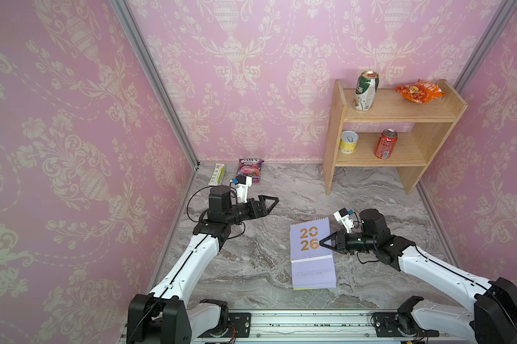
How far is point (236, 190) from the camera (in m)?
0.726
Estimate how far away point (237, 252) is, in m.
0.915
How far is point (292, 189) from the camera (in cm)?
111.7
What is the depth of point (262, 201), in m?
0.702
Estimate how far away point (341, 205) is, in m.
1.060
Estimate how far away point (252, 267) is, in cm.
88.1
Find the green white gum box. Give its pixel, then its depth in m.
(216, 179), 1.104 m
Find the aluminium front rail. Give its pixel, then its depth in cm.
(314, 335), 74.1 cm
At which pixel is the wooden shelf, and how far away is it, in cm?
(366, 156), 95.6 cm
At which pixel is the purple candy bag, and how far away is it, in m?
(254, 171), 1.147 m
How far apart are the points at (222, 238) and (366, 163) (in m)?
0.629
